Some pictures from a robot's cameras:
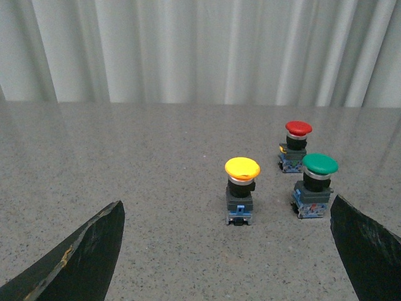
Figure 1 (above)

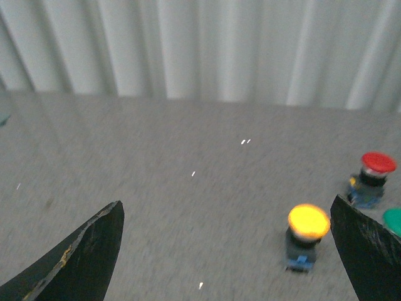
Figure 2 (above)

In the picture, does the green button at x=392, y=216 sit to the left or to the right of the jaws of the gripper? right
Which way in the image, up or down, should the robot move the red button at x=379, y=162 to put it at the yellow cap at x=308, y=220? down
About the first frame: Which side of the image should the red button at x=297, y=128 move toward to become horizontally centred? left
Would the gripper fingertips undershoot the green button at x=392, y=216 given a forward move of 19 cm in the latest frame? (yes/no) no
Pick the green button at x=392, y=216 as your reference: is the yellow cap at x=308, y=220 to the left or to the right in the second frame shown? left
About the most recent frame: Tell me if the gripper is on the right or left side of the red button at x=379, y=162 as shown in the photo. left
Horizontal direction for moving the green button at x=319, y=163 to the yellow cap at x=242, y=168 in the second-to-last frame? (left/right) left
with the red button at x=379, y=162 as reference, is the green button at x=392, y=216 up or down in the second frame down
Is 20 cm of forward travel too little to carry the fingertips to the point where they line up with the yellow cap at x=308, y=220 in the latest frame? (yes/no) no
